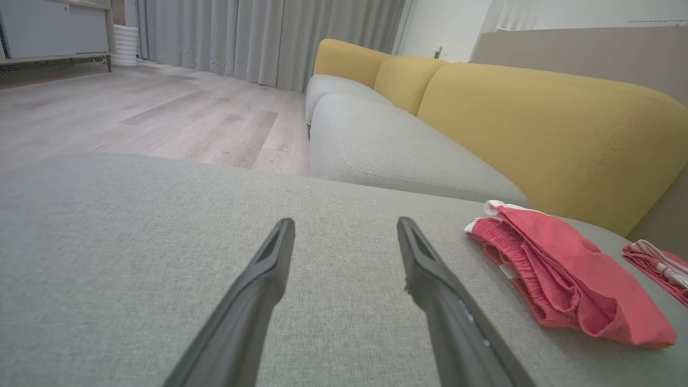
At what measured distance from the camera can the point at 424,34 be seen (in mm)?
2425

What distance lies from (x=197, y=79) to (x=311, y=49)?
1383 millimetres

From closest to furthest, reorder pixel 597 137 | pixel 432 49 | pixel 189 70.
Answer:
pixel 597 137 → pixel 432 49 → pixel 189 70

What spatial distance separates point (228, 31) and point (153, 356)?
3.777 metres

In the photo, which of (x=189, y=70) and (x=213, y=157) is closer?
(x=213, y=157)

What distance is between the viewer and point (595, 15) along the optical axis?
1152mm

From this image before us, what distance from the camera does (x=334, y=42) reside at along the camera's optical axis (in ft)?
8.285

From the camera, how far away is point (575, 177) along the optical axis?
66.1cm

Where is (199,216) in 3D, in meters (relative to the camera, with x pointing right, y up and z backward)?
(-0.142, -0.011, -0.256)

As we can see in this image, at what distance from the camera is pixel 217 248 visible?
22.2 centimetres

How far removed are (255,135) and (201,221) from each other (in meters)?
1.488

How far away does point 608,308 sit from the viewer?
191mm

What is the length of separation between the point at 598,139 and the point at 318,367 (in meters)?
0.829

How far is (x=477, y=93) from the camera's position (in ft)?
3.581

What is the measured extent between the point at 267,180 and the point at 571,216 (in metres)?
0.784

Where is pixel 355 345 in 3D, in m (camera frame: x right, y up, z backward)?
(0.008, -0.094, -0.175)

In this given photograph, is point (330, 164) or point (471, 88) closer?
point (330, 164)

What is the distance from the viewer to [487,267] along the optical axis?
0.279 meters

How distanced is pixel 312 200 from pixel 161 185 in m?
0.174

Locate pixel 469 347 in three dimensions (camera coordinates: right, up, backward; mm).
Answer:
(29, -33, -60)

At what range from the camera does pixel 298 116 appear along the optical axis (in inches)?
89.54

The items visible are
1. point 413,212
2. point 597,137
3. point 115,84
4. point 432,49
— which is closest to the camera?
point 413,212

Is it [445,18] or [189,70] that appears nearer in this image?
[445,18]
